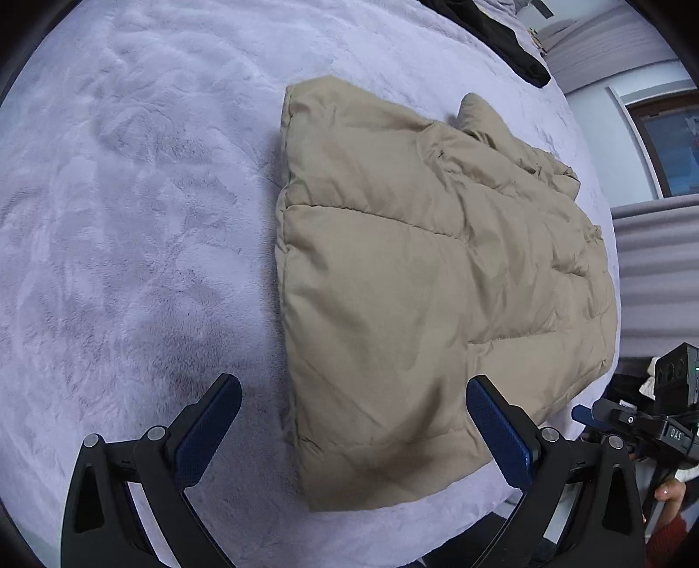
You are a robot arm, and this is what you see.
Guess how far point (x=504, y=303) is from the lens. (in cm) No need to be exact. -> 17 centimetres
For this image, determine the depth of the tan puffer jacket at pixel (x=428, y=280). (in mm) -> 137 millimetres
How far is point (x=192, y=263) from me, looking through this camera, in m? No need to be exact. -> 0.14 metres
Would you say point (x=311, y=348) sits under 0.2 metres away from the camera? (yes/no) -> yes
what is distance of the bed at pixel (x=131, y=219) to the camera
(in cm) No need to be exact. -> 12 centimetres
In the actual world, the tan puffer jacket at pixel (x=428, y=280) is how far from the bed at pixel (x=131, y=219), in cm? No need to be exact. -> 19 centimetres
